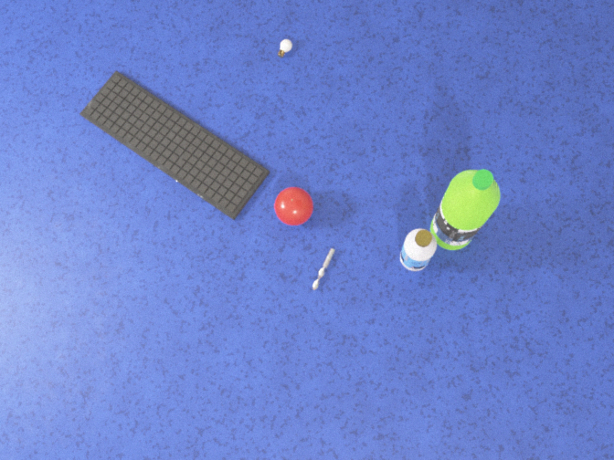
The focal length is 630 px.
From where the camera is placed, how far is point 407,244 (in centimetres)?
117.3

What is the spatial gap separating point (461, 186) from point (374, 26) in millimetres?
562

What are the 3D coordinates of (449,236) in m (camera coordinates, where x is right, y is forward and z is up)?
(0.273, 1.201, -0.013)

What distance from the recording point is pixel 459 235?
3.861ft

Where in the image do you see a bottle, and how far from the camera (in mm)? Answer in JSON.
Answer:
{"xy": [418, 249], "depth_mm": 1156}

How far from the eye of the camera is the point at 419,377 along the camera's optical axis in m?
1.224

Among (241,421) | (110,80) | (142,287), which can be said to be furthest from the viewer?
(110,80)

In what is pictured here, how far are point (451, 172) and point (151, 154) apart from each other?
25.42 inches

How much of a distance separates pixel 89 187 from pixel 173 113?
9.60 inches

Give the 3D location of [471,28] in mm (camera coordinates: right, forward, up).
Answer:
(369, 1415, 453)

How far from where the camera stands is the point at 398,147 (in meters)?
1.351

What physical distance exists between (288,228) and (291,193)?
0.090 metres

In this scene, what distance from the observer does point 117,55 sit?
4.764 feet

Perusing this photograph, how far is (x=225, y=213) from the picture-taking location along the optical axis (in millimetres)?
1323

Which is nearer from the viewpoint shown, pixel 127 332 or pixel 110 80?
pixel 127 332

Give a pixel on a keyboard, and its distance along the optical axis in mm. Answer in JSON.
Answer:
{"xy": [175, 144], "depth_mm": 1366}

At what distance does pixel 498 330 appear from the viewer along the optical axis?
4.063 feet

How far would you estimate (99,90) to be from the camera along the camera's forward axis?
141.5 cm
